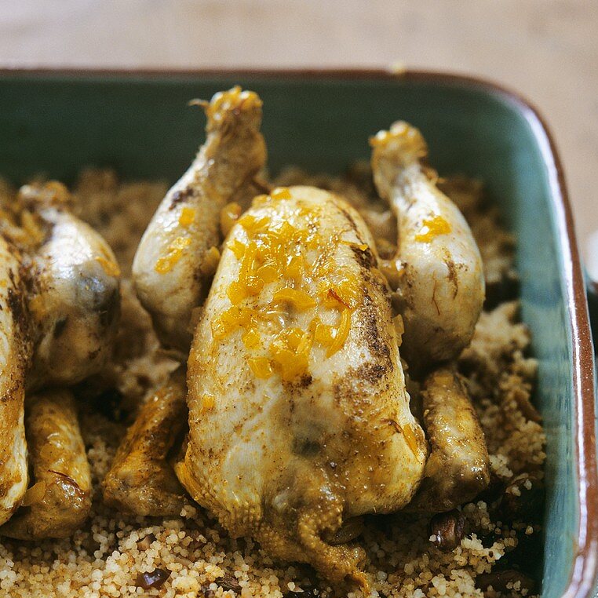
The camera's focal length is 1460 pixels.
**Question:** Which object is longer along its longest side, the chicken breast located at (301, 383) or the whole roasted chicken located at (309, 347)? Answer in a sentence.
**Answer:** In the comparison of the chicken breast located at (301, 383) and the whole roasted chicken located at (309, 347), the larger is the whole roasted chicken.

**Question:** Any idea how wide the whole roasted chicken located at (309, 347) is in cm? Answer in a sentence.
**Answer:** To grasp the whole roasted chicken located at (309, 347), the gripper must open about 11.8 centimeters.

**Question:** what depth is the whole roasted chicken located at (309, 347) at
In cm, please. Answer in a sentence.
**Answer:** The camera is separated from the whole roasted chicken located at (309, 347) by 48.5 centimeters.

